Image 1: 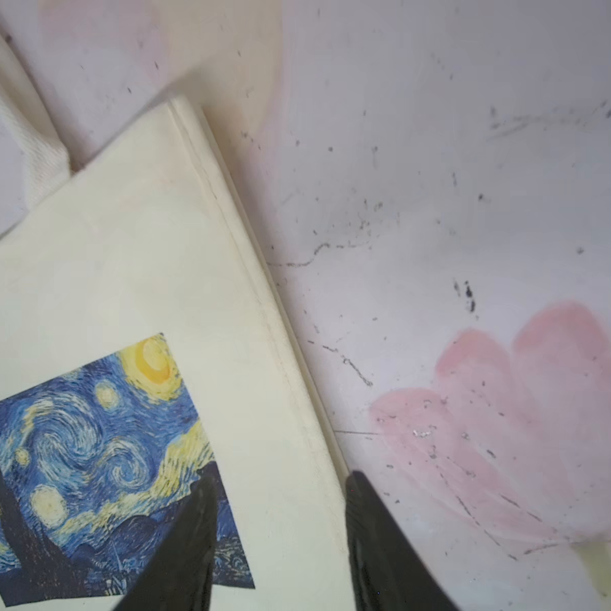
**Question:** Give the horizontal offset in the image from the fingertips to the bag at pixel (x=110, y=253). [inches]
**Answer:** 3.7 inches to the left.

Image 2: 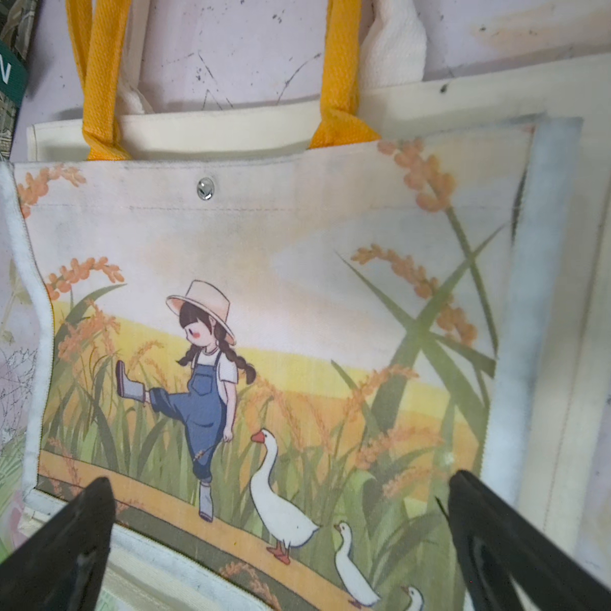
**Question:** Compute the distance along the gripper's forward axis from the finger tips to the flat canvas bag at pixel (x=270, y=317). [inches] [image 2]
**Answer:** 4.0 inches.

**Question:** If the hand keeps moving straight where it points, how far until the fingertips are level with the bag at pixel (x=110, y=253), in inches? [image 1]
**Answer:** 4.6 inches.

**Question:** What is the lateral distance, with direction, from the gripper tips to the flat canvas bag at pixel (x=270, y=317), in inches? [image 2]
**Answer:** 0.2 inches to the left.

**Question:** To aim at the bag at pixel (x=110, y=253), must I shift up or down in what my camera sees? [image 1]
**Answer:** Up.

